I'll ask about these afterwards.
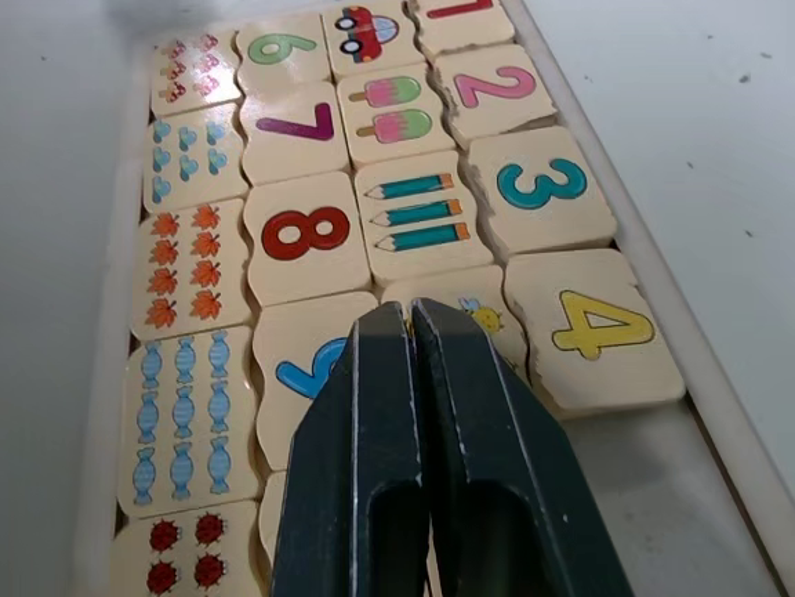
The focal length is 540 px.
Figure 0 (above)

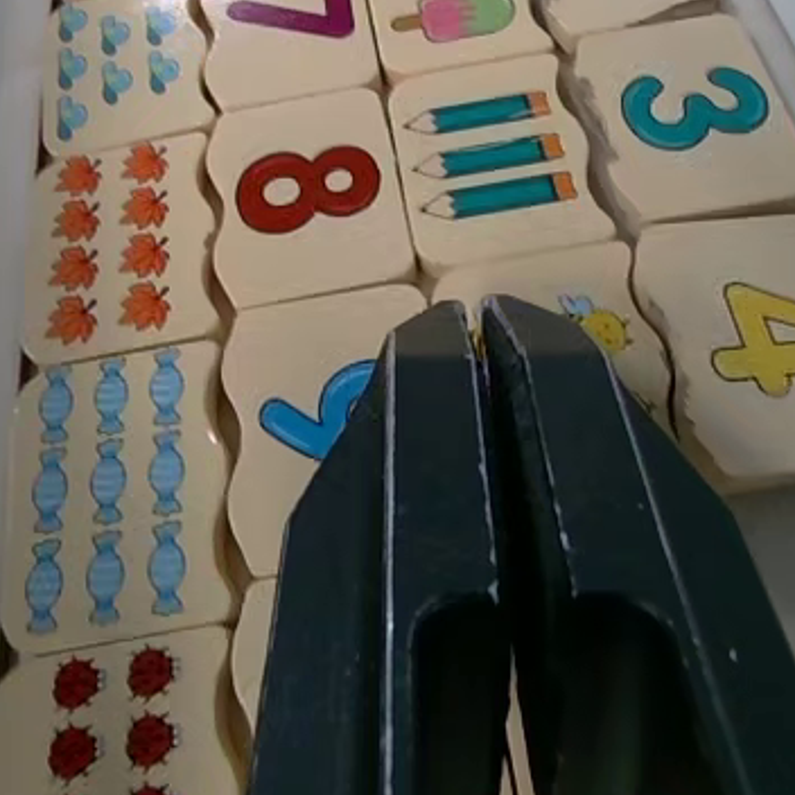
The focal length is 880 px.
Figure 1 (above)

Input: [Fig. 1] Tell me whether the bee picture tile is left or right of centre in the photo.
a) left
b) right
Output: a
